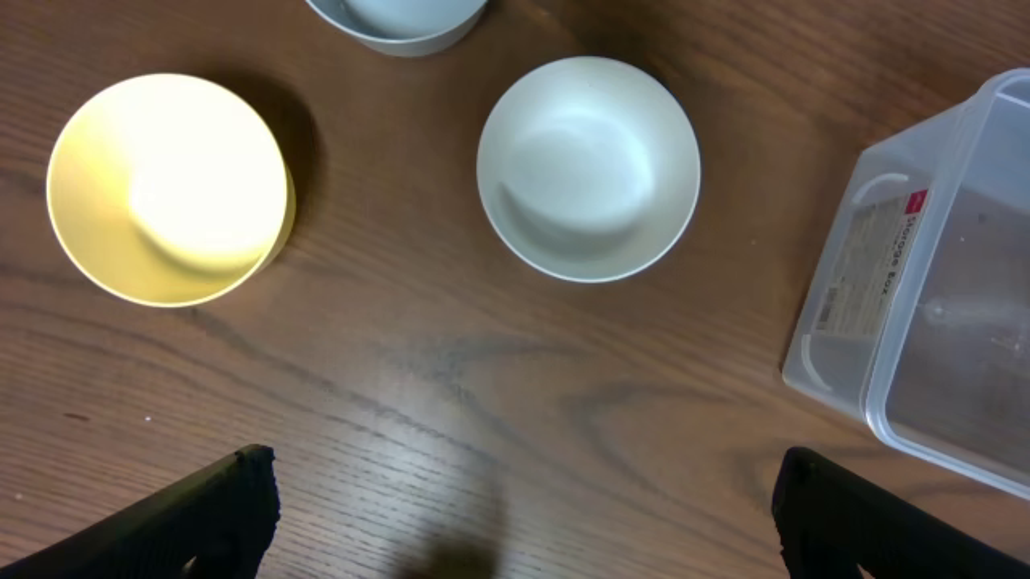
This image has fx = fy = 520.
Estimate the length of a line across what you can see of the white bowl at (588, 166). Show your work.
Real size: about 12.1 cm
Opposite edges: (508, 89), (668, 248)
Apparent size = sqrt((668 - 508)^2 + (248 - 89)^2) = 226 px
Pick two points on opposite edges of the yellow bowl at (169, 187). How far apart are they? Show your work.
Real size: about 11.6 cm
Opposite edges: (61, 243), (272, 137)
Apparent size = sqrt((272 - 61)^2 + (243 - 137)^2) = 236 px
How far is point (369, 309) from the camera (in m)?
0.315
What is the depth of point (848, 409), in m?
0.241
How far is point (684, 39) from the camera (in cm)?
32.6
